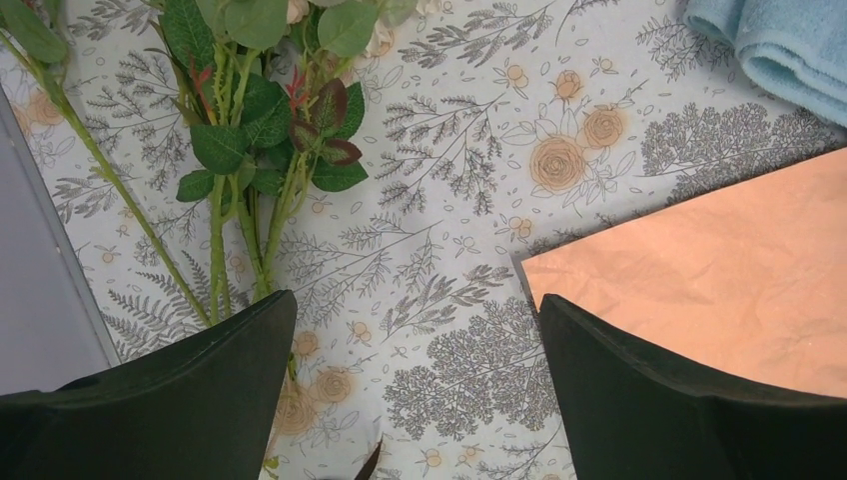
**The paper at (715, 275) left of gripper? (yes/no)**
no

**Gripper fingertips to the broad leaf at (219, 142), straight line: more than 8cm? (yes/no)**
yes

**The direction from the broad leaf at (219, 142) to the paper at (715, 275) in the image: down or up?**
down

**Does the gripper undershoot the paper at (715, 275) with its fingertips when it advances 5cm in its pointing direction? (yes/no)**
yes

